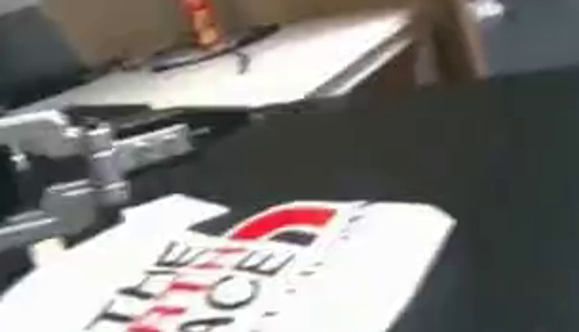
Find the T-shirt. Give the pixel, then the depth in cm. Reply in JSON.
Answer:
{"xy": [186, 319], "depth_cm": 39.6}

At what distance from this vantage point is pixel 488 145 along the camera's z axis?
50.6 centimetres

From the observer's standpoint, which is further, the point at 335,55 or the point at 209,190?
the point at 335,55

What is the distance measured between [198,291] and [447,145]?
0.821 ft

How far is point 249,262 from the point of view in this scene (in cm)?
44.2

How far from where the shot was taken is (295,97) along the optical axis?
91.8cm

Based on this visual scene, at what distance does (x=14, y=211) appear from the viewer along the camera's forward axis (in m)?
0.213

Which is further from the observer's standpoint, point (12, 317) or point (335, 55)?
point (335, 55)

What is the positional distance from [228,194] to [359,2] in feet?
3.572

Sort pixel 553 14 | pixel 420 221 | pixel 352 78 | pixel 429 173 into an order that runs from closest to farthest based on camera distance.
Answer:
pixel 420 221 < pixel 429 173 < pixel 352 78 < pixel 553 14

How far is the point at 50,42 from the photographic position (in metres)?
1.597

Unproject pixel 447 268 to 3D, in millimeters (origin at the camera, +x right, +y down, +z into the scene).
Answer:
(95, 61, 359)

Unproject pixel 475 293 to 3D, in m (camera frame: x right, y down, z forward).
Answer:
(0.103, 0.070, 0.328)

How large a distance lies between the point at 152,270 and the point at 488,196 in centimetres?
25.4

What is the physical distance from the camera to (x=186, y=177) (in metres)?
0.685

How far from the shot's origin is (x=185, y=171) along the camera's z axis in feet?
2.320

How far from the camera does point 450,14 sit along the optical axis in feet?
3.708

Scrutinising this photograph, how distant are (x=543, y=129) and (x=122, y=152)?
38.6 cm
